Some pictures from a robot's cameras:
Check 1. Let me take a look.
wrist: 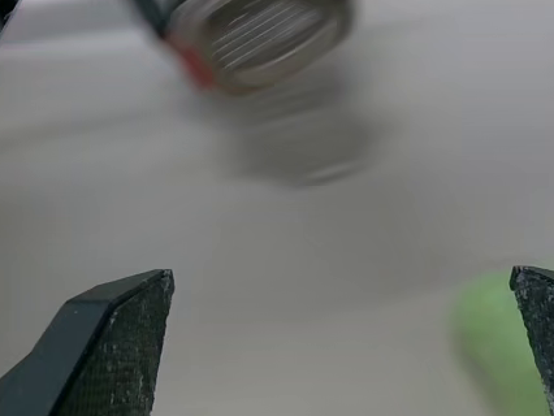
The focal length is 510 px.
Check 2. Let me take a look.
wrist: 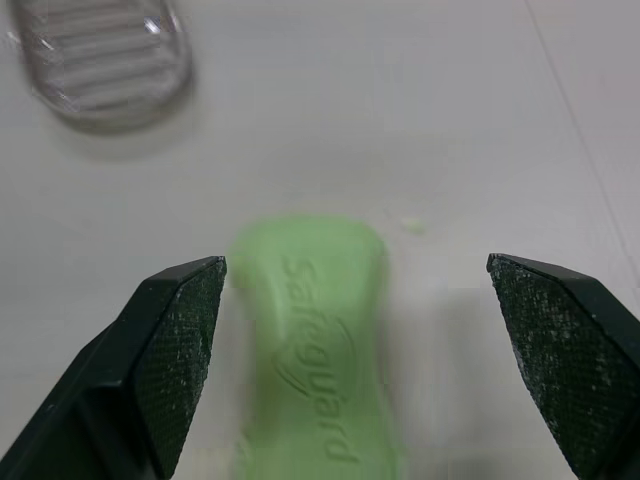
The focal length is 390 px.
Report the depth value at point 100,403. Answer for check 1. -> Somewhere near 0.066 metres.
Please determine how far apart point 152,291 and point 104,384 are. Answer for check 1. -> 0.026 metres
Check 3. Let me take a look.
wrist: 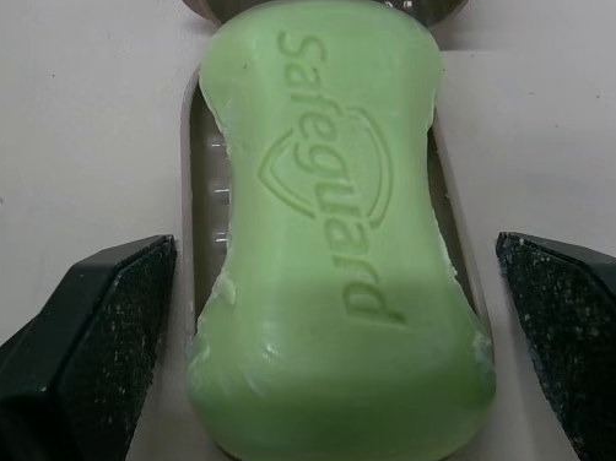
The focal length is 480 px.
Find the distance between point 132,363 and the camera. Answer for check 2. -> Somewhere near 0.059 metres.
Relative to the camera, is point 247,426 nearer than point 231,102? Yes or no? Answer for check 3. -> Yes
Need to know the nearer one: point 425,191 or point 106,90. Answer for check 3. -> Point 425,191 is in front.
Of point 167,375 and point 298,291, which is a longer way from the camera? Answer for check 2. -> The more distant is point 298,291.
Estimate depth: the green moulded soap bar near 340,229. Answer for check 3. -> Depth: 0.080 metres.
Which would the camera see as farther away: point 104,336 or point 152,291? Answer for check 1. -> I think point 152,291.
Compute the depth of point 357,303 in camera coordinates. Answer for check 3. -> 0.075 metres or so.
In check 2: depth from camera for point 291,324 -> Maybe 0.111 metres.
